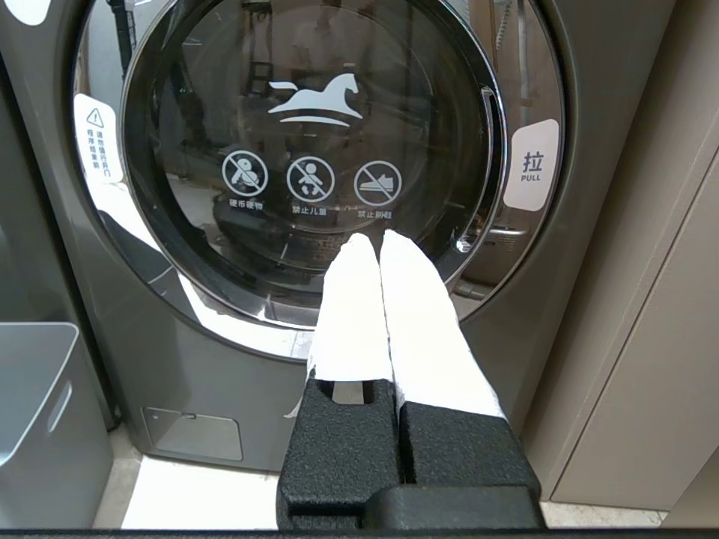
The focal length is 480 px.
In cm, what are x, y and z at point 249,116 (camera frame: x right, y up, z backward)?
(-11.9, 16.4, -51.4)

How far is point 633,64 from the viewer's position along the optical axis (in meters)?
0.481

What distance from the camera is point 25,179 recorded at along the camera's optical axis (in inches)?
24.03

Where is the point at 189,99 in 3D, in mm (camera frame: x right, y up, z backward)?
(-181, 180, -504)

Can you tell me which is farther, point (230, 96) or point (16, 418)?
point (16, 418)

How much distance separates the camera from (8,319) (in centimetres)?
70.4

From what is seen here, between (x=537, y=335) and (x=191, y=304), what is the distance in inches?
18.38

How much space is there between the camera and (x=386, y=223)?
574 mm

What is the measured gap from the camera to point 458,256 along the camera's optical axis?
23.26 inches

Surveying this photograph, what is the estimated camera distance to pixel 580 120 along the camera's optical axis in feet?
1.654

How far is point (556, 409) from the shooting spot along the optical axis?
2.463 feet

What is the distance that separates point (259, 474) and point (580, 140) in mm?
728

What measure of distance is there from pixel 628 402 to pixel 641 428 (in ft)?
0.191

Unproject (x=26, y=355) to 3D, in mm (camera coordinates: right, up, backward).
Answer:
(-523, -136, -729)

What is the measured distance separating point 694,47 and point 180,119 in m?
0.521

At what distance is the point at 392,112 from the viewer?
511 millimetres

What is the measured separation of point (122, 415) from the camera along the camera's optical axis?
81.3 centimetres

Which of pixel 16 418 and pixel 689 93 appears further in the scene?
pixel 16 418

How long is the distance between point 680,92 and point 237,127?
45.7cm

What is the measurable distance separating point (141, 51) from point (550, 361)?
2.195 ft

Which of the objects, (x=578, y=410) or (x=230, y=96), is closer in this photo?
(x=230, y=96)
